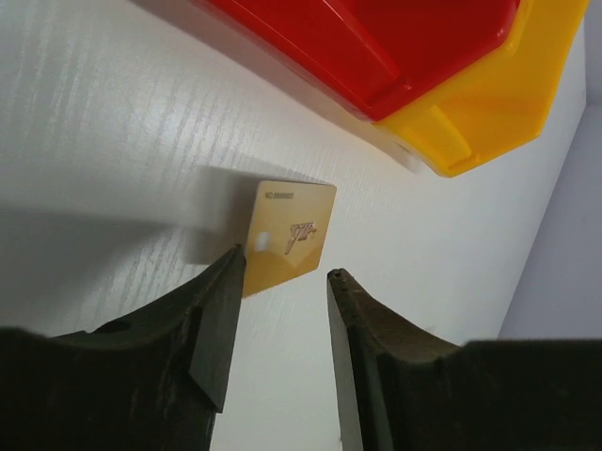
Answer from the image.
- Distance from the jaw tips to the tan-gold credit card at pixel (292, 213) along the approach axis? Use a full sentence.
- The approach-axis offset between the TCP and the tan-gold credit card at pixel (292, 213) is 4.6 centimetres.
